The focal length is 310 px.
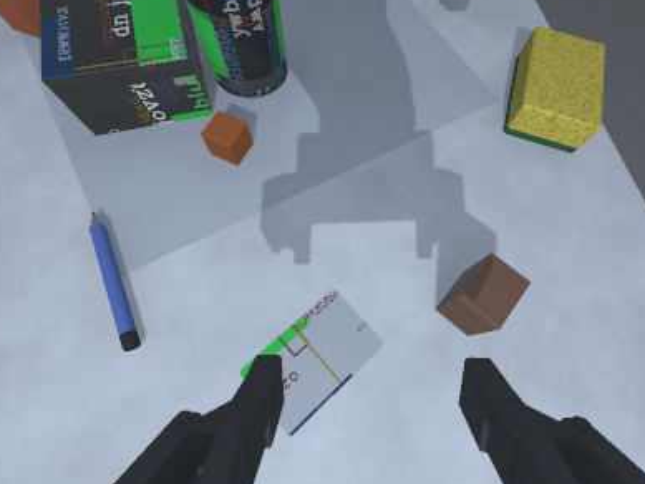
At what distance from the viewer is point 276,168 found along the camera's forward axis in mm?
269

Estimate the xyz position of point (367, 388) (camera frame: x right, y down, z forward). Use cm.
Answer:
(3.1, 10.0, 20.1)

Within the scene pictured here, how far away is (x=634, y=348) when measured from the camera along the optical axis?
208 millimetres

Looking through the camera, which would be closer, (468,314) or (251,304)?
(468,314)

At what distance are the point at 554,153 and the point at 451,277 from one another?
163 mm

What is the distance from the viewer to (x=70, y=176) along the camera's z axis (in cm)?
26.6

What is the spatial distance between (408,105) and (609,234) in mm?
207

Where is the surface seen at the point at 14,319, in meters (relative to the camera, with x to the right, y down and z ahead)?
(-0.207, 0.054, 0.223)

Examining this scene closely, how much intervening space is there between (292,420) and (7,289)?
8.56 inches

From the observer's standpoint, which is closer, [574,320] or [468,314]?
[468,314]

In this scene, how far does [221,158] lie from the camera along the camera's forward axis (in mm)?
270

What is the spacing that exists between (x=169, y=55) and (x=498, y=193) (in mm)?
274

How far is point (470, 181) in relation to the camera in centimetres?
26.4

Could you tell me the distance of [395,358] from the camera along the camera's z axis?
8.20 inches

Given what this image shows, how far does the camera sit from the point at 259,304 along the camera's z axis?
0.737 ft

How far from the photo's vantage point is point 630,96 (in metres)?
1.575
